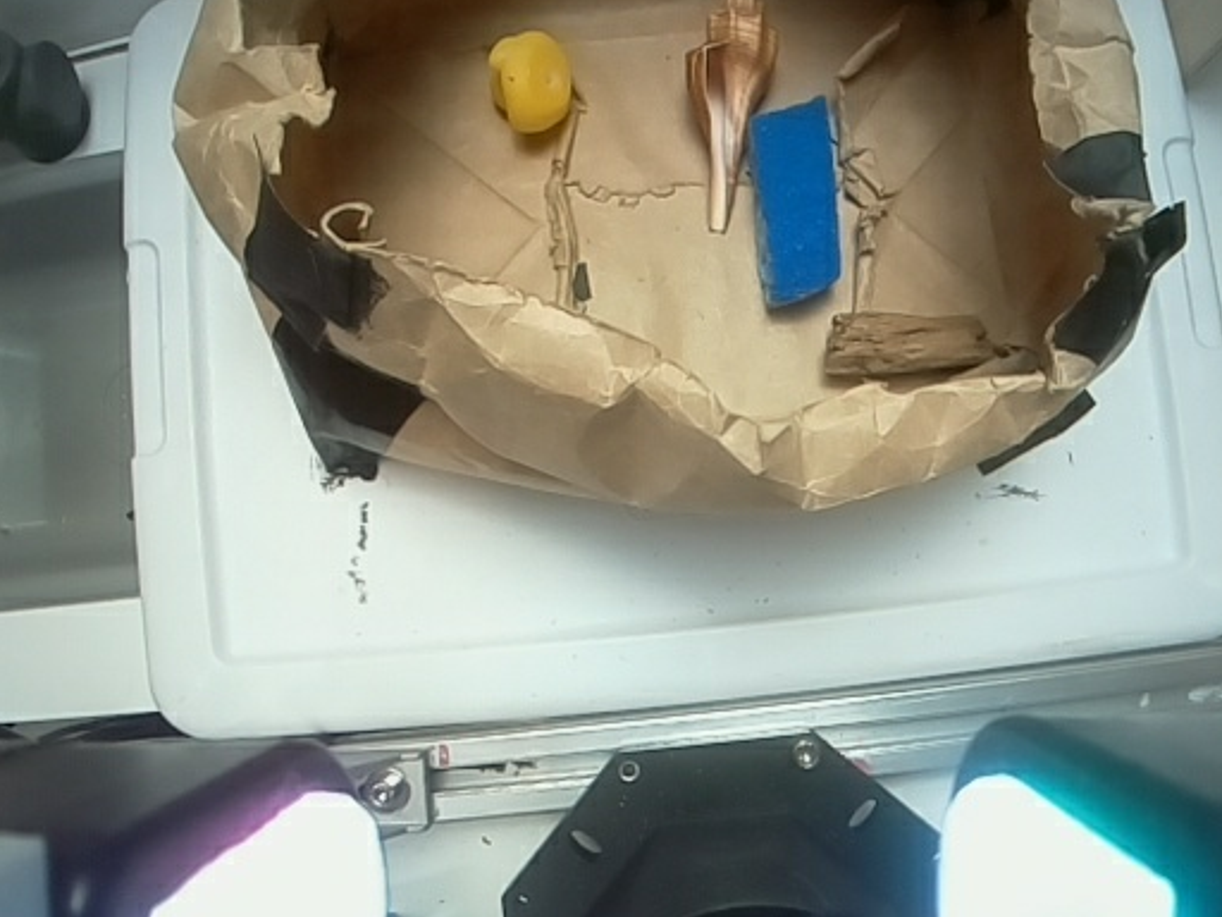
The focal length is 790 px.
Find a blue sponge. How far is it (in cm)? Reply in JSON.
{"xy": [793, 154], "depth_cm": 27.3}
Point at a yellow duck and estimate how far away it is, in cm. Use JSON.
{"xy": [533, 72], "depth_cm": 27.3}
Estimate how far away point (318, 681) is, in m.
0.288
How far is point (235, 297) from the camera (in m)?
0.298
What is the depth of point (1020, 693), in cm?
28.0
